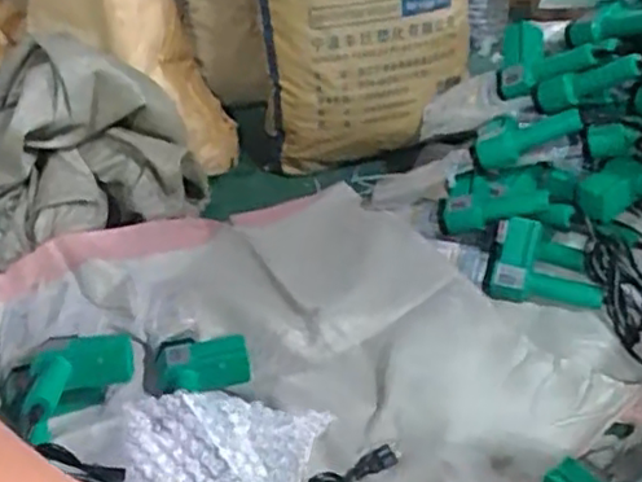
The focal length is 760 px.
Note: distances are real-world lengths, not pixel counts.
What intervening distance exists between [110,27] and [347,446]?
2.637ft

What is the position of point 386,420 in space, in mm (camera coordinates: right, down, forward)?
(80, 219, 950)

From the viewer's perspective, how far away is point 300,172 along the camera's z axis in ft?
4.67

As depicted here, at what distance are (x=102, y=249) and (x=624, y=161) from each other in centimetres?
79.3

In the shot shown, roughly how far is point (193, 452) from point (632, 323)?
2.851 feet

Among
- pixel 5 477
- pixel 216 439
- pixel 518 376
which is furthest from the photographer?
pixel 518 376

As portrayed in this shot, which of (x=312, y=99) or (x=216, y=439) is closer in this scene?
(x=216, y=439)

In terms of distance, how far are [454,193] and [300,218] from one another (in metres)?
0.27

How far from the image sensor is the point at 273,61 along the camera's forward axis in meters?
1.38

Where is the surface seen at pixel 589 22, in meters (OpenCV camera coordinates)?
(0.383, -0.311, 1.090)

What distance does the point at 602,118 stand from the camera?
116.6 cm

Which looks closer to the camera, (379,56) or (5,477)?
(5,477)

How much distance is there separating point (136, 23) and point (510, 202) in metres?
0.67

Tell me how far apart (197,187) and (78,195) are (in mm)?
231

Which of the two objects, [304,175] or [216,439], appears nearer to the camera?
[216,439]

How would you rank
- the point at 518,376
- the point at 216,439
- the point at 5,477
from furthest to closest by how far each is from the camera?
the point at 518,376
the point at 216,439
the point at 5,477

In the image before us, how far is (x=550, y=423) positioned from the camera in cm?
89.7

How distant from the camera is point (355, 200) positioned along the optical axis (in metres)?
1.31

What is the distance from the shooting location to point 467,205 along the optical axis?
1.13m

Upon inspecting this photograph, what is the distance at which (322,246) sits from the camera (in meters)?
1.23

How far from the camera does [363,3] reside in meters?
1.28

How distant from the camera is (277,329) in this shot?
1.07 meters

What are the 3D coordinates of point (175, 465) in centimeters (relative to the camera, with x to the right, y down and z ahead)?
(-6.1, 9.4, 32.1)
